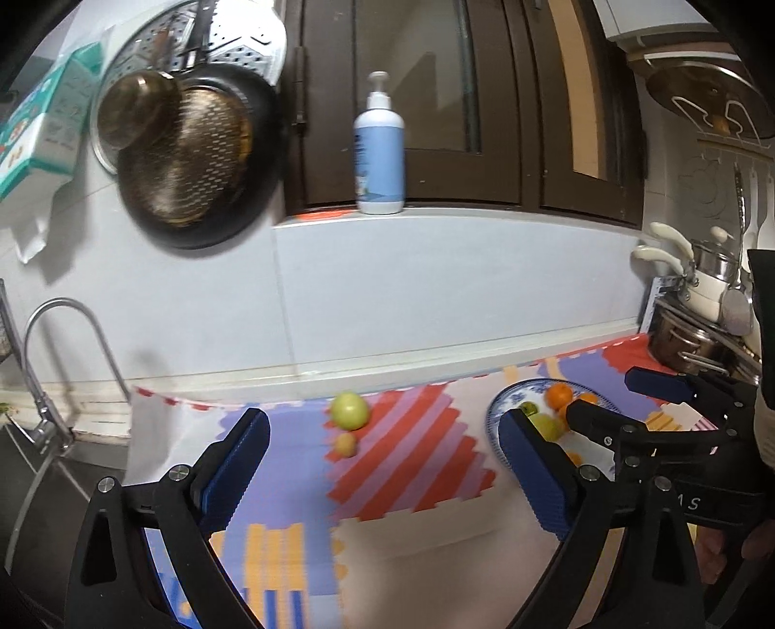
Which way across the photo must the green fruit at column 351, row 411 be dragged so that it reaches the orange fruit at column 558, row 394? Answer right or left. right
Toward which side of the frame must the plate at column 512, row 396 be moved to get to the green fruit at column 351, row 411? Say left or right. left
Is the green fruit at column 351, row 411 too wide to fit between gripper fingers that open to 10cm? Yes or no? no
